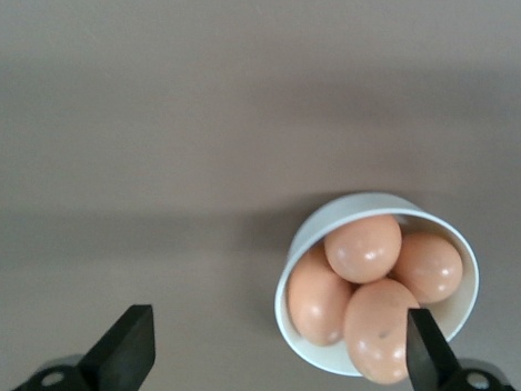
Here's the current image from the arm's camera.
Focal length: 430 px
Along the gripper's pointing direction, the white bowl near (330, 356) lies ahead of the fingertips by eight centimetres.
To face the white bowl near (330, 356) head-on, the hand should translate two centimetres to the right and seven centimetres down.
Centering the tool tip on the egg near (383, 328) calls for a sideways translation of five centimetres to the right.
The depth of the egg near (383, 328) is twenty-one centimetres.
